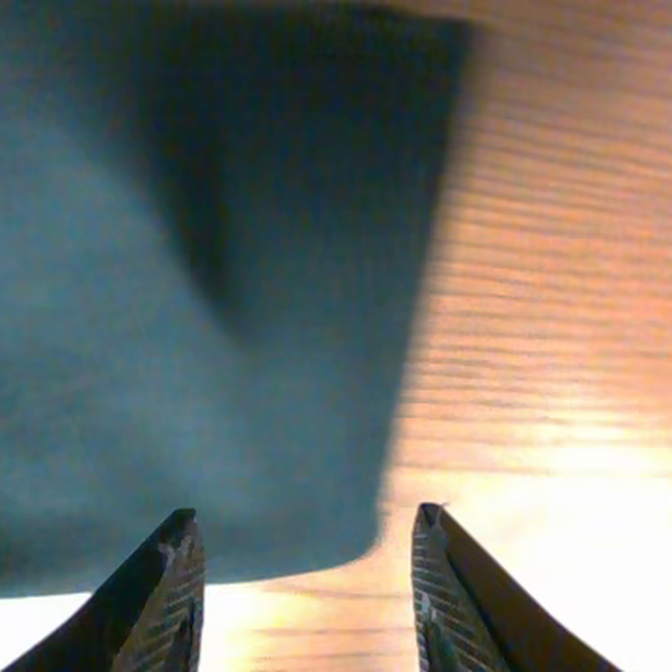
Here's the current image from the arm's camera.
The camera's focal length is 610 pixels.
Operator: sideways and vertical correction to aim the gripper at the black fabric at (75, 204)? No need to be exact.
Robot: Left 52 millimetres, up 41 millimetres.
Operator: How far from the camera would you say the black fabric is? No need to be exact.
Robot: 136 millimetres.
